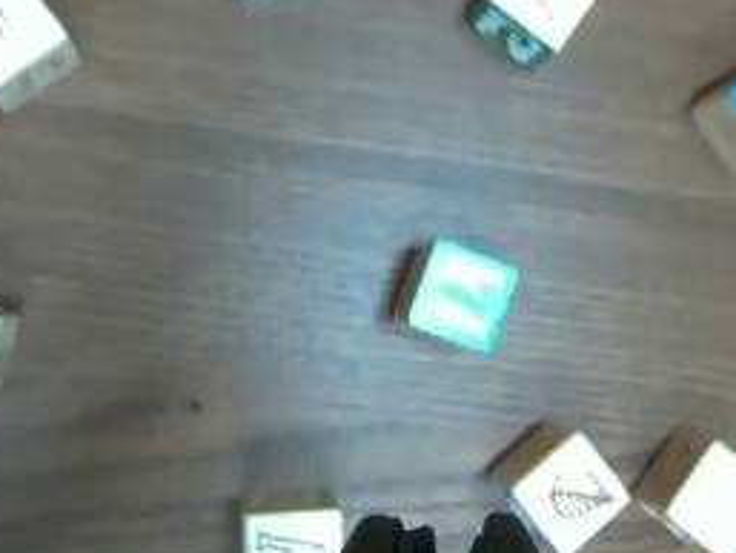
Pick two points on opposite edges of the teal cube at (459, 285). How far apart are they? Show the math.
Real span ≈ 3.0 cm
Edge pixels: (441, 340), (471, 250)
Span in pixels = √((471 − 441)² + (340 − 250)²) = 95 px
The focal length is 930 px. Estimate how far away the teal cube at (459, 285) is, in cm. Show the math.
Depth = focal length × real span / span in pixels = 930 × 3.0 / 95 = 29.4 cm
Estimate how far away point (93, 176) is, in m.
0.31
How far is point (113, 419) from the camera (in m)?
0.30
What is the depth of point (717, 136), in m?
0.35
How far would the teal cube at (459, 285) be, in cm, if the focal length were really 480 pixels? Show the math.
Depth = focal length × real span / span in pixels = 480 × 3.0 / 95 = 15.2 cm
